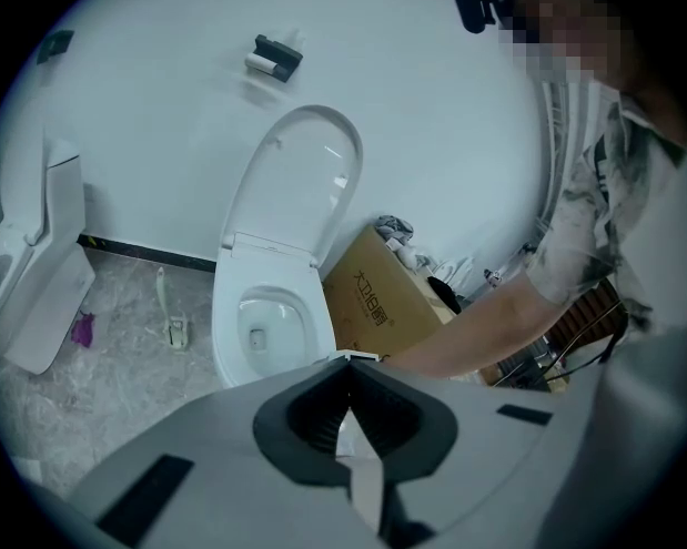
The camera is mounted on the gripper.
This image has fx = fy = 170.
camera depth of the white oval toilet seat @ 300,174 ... 0.500 m
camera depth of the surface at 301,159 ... 0.469 m
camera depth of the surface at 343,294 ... 1.110 m
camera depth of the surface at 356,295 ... 1.009 m
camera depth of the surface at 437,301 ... 0.830 m
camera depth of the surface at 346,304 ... 1.063 m
